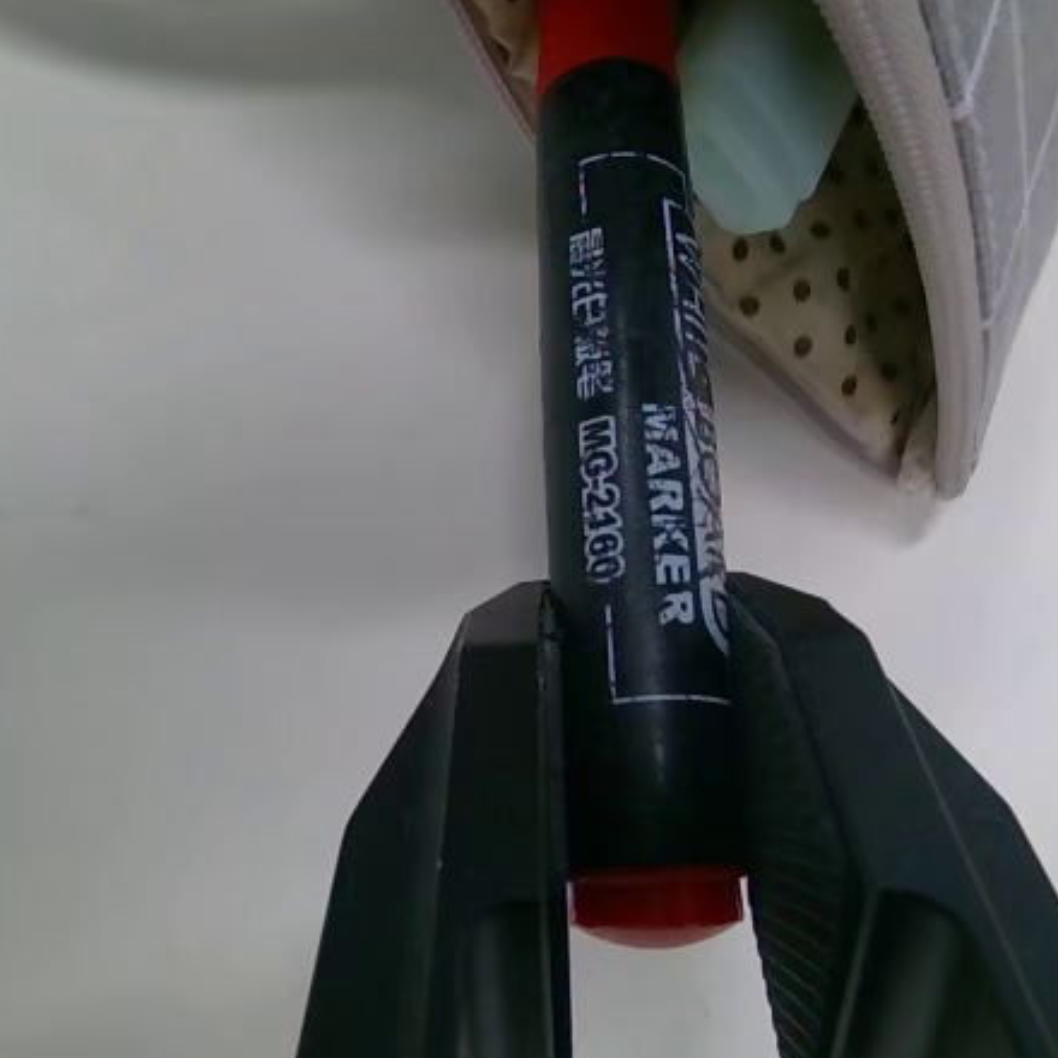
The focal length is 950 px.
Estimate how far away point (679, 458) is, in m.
0.092
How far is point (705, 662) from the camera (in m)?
0.086
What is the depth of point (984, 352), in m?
0.131
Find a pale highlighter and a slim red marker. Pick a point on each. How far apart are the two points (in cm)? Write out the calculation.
Pale highlighter: pixel (763, 111), depth ≈ 11.9 cm
Slim red marker: pixel (626, 434), depth ≈ 9.3 cm
Gap across the image ≈ 4.9 cm
Depth gap = 11.9 - 9.3 = 2.6 cm
Total distance = √(gap across the image² + depth gap²) = √(4.9² + 2.6²) = 5.5 cm
